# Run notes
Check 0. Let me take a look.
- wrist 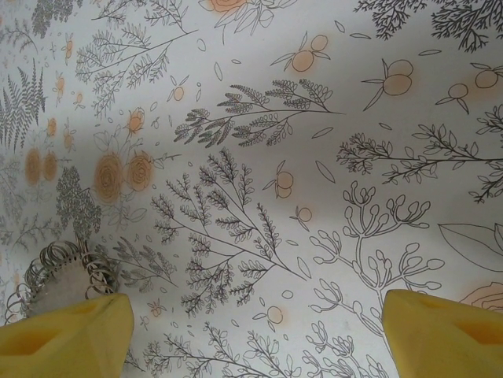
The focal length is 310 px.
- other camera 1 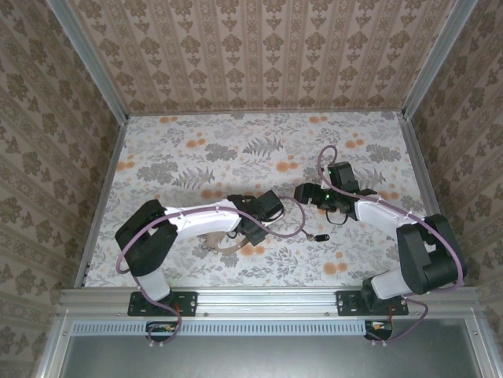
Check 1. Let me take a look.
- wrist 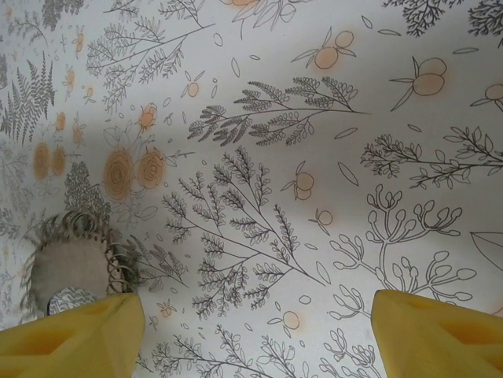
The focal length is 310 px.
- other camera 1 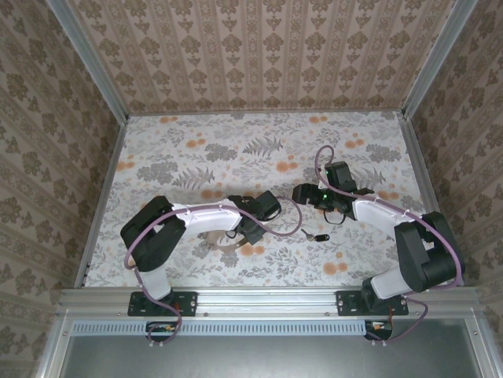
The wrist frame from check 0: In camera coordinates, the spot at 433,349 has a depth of 6.9 cm.
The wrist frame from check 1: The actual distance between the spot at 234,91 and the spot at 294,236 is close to 8.9 cm.
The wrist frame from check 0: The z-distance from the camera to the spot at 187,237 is 19.6 cm.
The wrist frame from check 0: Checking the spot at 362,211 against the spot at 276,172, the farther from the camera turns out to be the spot at 276,172.
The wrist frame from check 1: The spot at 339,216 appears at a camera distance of 14.1 cm.
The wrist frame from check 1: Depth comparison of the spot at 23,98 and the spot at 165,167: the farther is the spot at 23,98.
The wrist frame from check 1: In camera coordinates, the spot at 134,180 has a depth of 23.0 cm.
